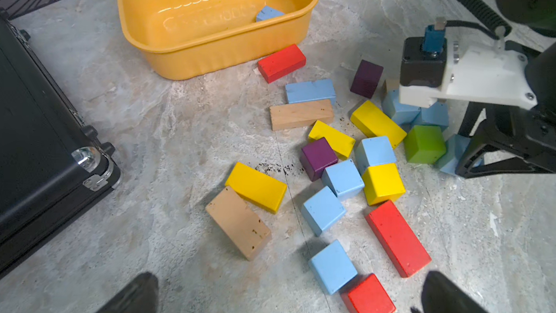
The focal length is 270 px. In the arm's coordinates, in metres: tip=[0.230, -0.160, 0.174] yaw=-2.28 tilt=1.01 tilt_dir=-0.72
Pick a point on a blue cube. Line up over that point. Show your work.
Blue cube: at (332, 267)
Where the gripper would land: (286, 291)
Offset right in the picture ~ 0.039 m
Offset up in the picture ~ 0.016 m
Picture right, in the arm's axes = (cos(yaw), sin(yaw)) = (cos(-2.28), sin(-2.28)) = (-0.651, -0.759)
Picture up, in the arm's axes = (-sin(yaw), cos(yaw)) = (0.759, -0.651)
Move = offset right * picture right + offset up * picture up = 0.039 * (-0.651, -0.759) + 0.016 * (0.759, -0.651) = (-0.013, -0.040) m
Target = tip + move = (0.230, -0.160) + (-0.013, -0.040) = (0.217, -0.200) m
Length of the move = sqrt((-0.013)**2 + (-0.040)**2) = 0.042 m
Lined up to begin with (within 0.02 m)? 0.042 >= 0.02, so no
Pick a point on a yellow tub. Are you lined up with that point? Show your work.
Yellow tub: at (192, 0)
Where the gripper would land: (286, 291)
Offset right in the picture ~ -0.147 m
Offset up in the picture ~ 0.368 m
Picture right, in the arm's axes = (cos(yaw), sin(yaw)) = (cos(-2.28), sin(-2.28)) = (-0.651, -0.759)
Picture up, in the arm's axes = (-sin(yaw), cos(yaw)) = (0.759, -0.651)
Move = offset right * picture right + offset up * picture up = -0.147 * (-0.651, -0.759) + 0.368 * (0.759, -0.651) = (0.375, -0.128) m
Target = tip + move = (0.230, -0.160) + (0.375, -0.128) = (0.605, -0.288) m
Length of the move = sqrt(0.375**2 + (-0.128)**2) = 0.396 m
Lined up (within 0.02 m)? 0.396 >= 0.02, so no
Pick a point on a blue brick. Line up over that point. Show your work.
Blue brick: at (374, 151)
Where the gripper would land: (286, 291)
Offset right in the picture ~ 0.091 m
Offset up in the picture ~ 0.118 m
Picture right, in the arm's axes = (cos(yaw), sin(yaw)) = (cos(-2.28), sin(-2.28)) = (-0.651, -0.759)
Picture up, in the arm's axes = (-sin(yaw), cos(yaw)) = (0.759, -0.651)
Move = offset right * picture right + offset up * picture up = 0.091 * (-0.651, -0.759) + 0.118 * (0.759, -0.651) = (0.030, -0.146) m
Target = tip + move = (0.230, -0.160) + (0.030, -0.146) = (0.260, -0.306) m
Length of the move = sqrt(0.030**2 + (-0.146)**2) = 0.149 m
Lined up to begin with (within 0.02 m)? 0.149 >= 0.02, so no
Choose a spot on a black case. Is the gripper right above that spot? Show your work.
Black case: at (3, 137)
Where the gripper would land: (286, 291)
Offset right in the picture ~ -0.252 m
Offset up in the picture ~ 0.111 m
Picture right, in the arm's axes = (cos(yaw), sin(yaw)) = (cos(-2.28), sin(-2.28)) = (-0.651, -0.759)
Picture up, in the arm's axes = (-sin(yaw), cos(yaw)) = (0.759, -0.651)
Move = offset right * picture right + offset up * picture up = -0.252 * (-0.651, -0.759) + 0.111 * (0.759, -0.651) = (0.248, 0.119) m
Target = tip + move = (0.230, -0.160) + (0.248, 0.119) = (0.478, -0.041) m
Length of the move = sqrt(0.248**2 + 0.119**2) = 0.275 m
Lined up (within 0.02 m)? 0.275 >= 0.02, so no
